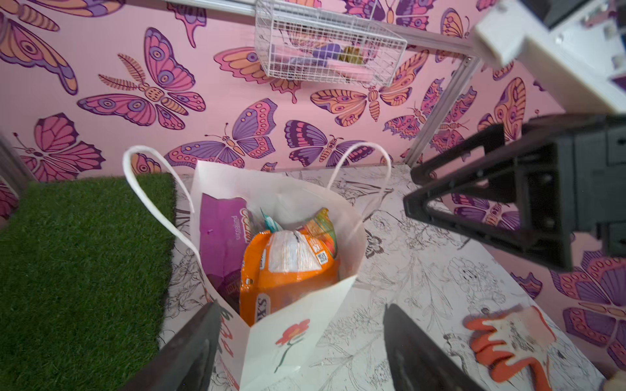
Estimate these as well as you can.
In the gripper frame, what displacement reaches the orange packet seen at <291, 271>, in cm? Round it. 1 cm to the left, then 8 cm down, then 11 cm forward.
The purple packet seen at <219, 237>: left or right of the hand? Left.
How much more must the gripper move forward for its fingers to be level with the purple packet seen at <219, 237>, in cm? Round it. 16 cm.
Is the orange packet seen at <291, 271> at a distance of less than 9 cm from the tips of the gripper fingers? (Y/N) N.
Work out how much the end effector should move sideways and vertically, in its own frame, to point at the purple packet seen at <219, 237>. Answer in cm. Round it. 10 cm to the left, then 8 cm down.
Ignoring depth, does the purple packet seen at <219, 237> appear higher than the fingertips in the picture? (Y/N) Y.
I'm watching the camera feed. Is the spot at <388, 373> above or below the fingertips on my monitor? Below.
